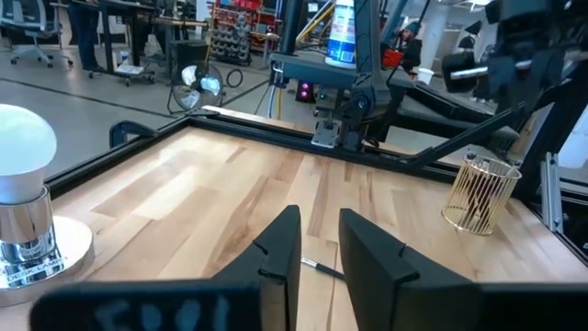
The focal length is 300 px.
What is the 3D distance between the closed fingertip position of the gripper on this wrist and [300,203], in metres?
0.345

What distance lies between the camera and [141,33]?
378.0 centimetres

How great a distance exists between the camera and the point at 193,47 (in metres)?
3.578

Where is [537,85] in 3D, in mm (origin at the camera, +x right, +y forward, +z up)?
(291, 356, 99)

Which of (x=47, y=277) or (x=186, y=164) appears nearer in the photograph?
(x=47, y=277)

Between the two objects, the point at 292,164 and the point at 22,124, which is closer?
the point at 22,124

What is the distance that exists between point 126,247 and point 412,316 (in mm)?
337

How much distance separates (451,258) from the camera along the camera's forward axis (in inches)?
15.47

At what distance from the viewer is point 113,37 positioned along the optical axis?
12.212 feet

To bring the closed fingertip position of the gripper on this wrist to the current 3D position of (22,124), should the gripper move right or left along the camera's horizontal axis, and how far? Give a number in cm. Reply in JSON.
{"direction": "left", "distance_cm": 21.8}

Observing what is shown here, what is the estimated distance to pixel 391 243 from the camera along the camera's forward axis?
76 mm

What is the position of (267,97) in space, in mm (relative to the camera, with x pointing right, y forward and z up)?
(-107, 1102, 260)

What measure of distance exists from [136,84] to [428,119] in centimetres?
396.1

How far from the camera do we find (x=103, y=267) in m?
0.290

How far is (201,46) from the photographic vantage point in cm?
360.9

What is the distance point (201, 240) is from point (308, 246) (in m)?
0.128

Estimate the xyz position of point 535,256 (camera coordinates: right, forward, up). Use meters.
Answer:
(0.346, 0.427, -0.129)

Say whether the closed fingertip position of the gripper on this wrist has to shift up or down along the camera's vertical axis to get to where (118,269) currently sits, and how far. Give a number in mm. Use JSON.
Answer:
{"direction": "down", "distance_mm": 81}

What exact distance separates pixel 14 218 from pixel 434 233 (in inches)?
18.97

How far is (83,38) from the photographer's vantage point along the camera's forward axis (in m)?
3.669

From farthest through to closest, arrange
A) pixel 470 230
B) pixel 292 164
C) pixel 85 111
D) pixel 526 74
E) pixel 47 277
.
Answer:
pixel 85 111 → pixel 292 164 → pixel 470 230 → pixel 526 74 → pixel 47 277

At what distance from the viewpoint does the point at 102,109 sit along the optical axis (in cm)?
290.4

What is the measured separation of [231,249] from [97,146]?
7.790 ft

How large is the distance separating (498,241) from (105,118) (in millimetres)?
3141

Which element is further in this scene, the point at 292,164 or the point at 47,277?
the point at 292,164

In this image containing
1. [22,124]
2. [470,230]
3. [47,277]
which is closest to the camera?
[22,124]

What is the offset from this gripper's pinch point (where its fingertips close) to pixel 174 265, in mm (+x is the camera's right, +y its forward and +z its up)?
(-137, 197, -81)
